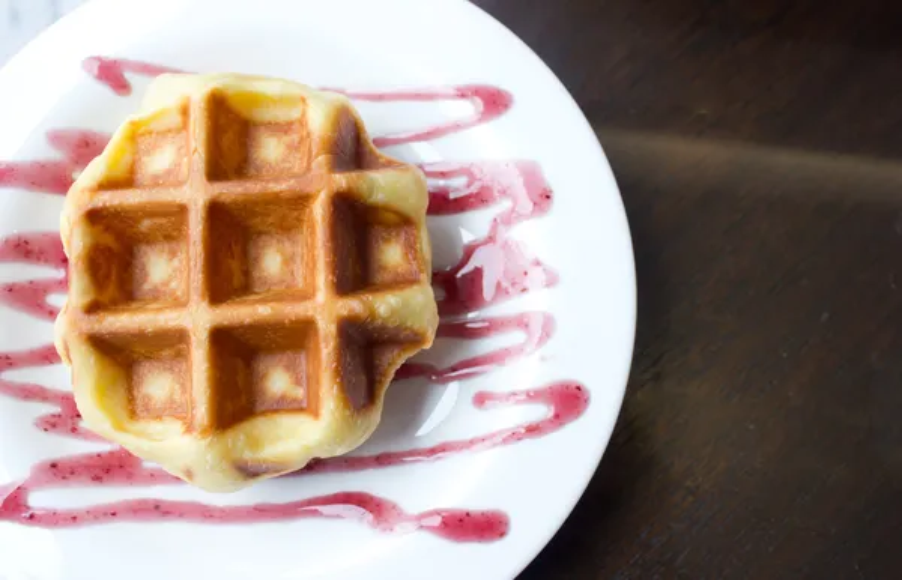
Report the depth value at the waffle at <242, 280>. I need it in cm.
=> Around 30.9 cm.
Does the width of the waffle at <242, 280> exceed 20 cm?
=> No.
